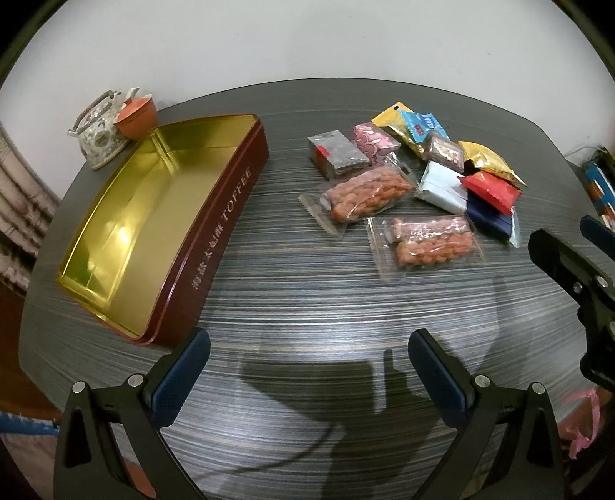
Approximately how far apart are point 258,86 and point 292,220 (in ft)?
1.18

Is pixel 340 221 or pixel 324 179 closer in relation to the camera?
pixel 340 221

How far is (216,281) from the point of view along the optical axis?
0.19 meters

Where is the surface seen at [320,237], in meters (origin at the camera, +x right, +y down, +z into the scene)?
(0.011, -0.020, 0.207)

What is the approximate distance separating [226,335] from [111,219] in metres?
0.21

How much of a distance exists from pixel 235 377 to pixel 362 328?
103 millimetres

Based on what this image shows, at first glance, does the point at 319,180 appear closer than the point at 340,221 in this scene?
No

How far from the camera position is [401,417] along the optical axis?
0.14 metres

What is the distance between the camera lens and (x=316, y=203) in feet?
0.73

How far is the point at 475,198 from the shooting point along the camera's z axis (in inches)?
7.81

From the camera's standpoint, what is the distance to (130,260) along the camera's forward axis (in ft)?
0.67

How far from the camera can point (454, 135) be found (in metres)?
0.28

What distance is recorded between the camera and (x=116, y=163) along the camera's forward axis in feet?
1.00

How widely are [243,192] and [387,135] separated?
0.543 feet

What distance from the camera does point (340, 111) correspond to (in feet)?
1.00

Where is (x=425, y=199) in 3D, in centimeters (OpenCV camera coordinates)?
(11.9, -6.1, 21.4)

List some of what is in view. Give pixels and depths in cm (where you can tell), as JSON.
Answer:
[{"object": "red packet", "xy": [490, 190], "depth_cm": 17.9}, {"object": "open maroon toffee tin", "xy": [215, 238], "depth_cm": 18.7}, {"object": "patterned teapot", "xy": [98, 130]}, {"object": "orange cup", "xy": [137, 115], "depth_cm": 27.0}]

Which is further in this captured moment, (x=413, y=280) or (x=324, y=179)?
(x=324, y=179)
